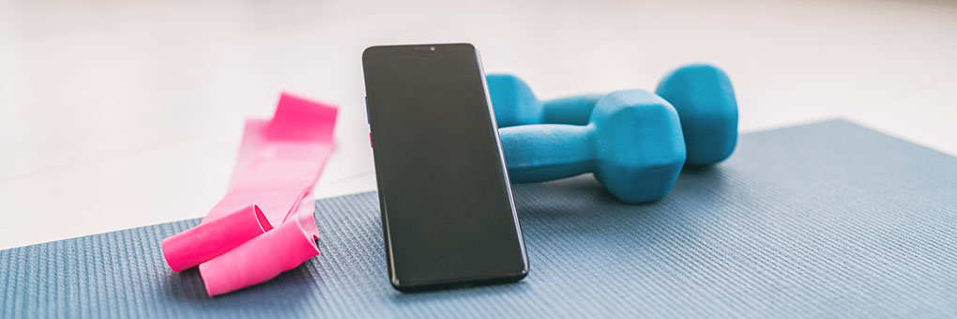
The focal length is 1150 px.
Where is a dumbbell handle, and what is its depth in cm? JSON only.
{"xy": [547, 151], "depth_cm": 76.1}
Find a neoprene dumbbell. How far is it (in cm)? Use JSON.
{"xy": [676, 89], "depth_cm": 81.5}
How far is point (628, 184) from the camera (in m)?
0.76
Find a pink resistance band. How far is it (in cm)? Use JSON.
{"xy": [262, 202], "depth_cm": 76.6}
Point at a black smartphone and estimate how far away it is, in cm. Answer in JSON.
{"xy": [439, 170], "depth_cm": 69.5}
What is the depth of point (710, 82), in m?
0.81
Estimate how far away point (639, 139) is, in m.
0.74
